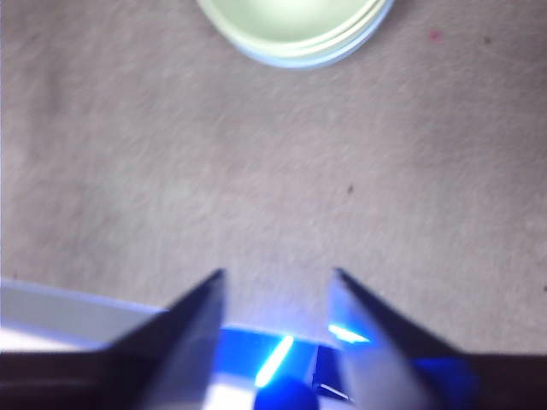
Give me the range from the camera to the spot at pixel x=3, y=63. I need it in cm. 39.7 centimeters.
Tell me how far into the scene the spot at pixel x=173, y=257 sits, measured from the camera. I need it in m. 0.353 meters.
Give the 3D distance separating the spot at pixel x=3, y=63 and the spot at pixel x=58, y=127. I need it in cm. 9.9 centimeters.
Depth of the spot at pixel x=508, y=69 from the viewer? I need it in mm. 285 millimeters.
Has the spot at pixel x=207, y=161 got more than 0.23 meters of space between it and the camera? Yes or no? Yes.
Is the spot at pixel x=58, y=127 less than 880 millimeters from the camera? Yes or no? Yes.
